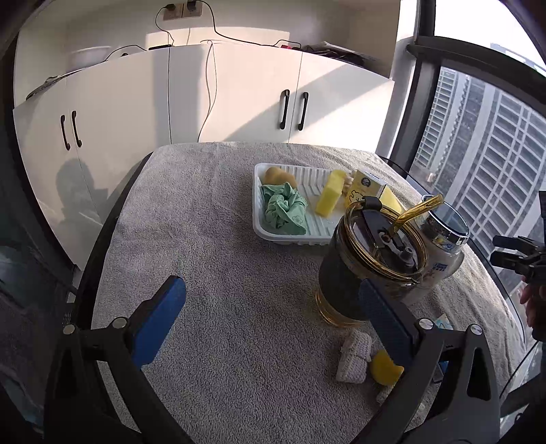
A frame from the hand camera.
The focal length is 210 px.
Does the yellow lemon toy located at (385, 370) appear closer to the camera than the yellow-brown soft toy located at (278, 176) in this picture? Answer yes or no.
yes
Tell me: the green cloth located at (285, 210) or the chrome lid located at (443, 246), which is nearer the camera?
chrome lid
Length of the straight line joining the straw located at (417, 212) and point (332, 346), in inches? Just the number.
6
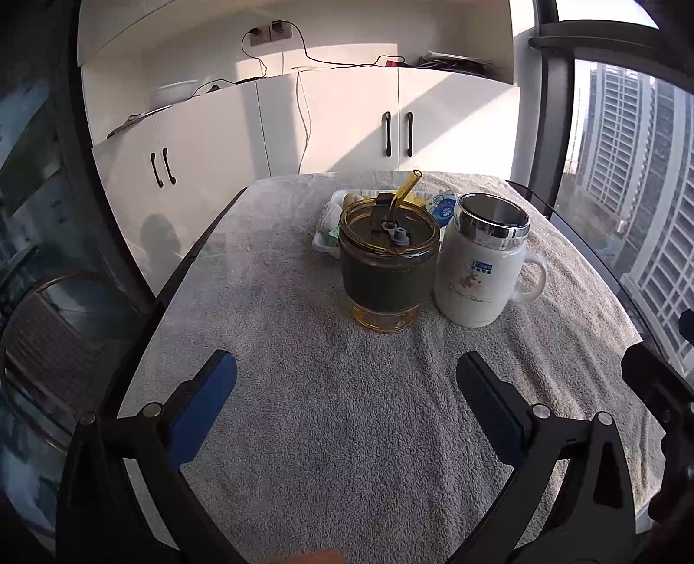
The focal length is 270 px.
Does point (402, 342) appear closer to the camera than point (361, 175) in this picture? Answer yes or no.
yes
Tell me: point (403, 96) or point (226, 166), which is nearer the camera?
point (403, 96)
Length of the straight line joining point (403, 96) and point (402, 342), in inches? Just the number.
26
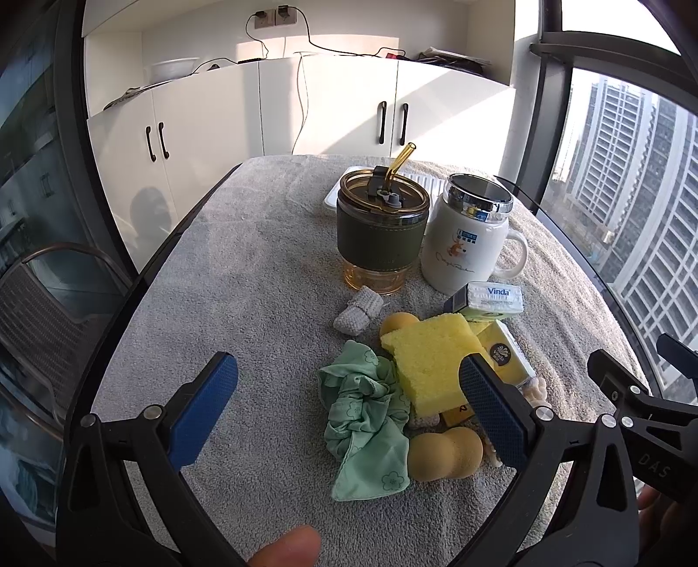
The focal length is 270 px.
Does the straw located at (401, 158) appear closer to the camera than the grey towel located at (244, 279) in this picture? Answer yes or no.
yes
Tell me: the white lidded mug located at (469, 236) or the tan beauty blender located at (445, 452), which is nearer the camera?
tan beauty blender
Length of the straight line joining the white lidded mug located at (469, 236) and the yellow sponge located at (430, 362), in inches? Just the number.
6
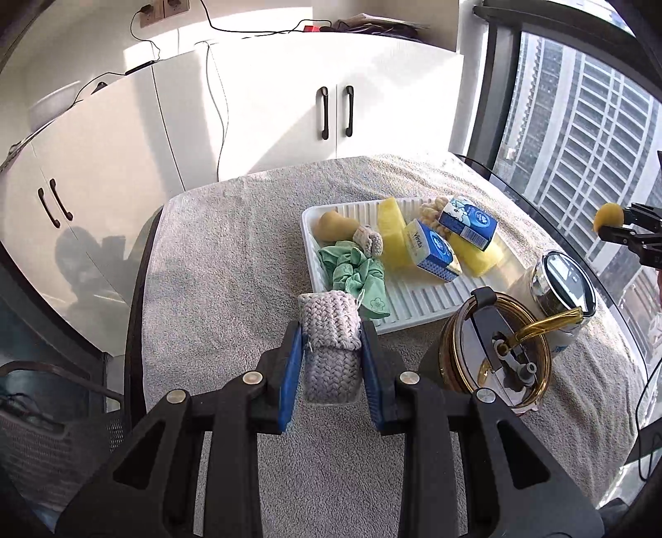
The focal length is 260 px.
Does the green cloth located at (356, 273) appear closer to the camera than the grey towel-covered table located at (228, 257) in this picture? Answer yes or no.
yes
Tell me: the grey knitted roll located at (329, 344) or point (253, 335), which is nearer the camera?
grey knitted roll located at (329, 344)
Length of the straight line joining the tan sponge located at (333, 226) and the green cloth located at (356, 273), in inches? Just the number.
3
